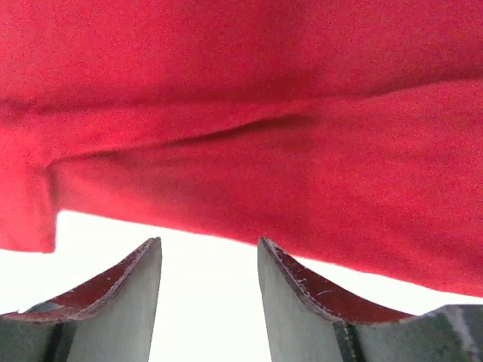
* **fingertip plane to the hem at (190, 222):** 6.6 cm
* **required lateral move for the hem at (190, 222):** left
